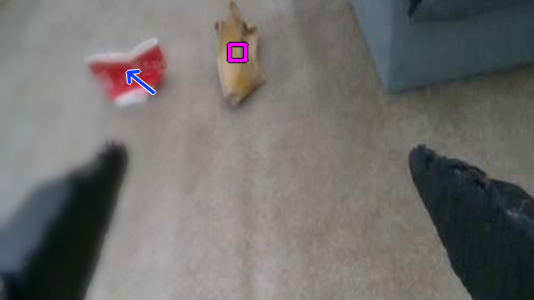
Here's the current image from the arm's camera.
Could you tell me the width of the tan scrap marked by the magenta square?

I'd put it at 9.2 cm.

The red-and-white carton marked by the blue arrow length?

I'd put the red-and-white carton marked by the blue arrow at 14.7 cm.

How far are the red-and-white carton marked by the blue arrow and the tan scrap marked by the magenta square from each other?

Roughly 23.1 cm in a straight line.

